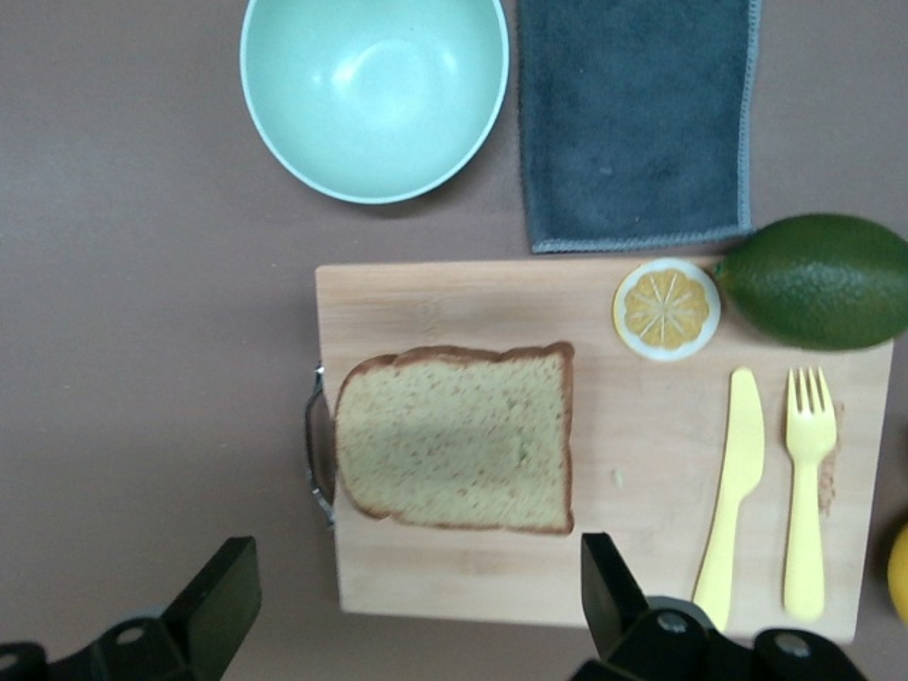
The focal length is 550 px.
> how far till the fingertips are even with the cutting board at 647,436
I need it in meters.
Looks like 0.160 m.
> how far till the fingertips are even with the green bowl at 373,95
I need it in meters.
Looks like 0.167 m.
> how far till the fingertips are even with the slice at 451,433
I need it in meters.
Looks like 0.160 m.
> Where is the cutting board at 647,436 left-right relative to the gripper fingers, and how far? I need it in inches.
Best guess: 4.9 in to the right.
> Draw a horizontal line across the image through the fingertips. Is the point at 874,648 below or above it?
In the image, the point at 874,648 is below the fingertips.
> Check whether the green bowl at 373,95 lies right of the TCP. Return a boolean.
False
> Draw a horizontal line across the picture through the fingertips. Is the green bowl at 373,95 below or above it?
In the picture, the green bowl at 373,95 is above the fingertips.
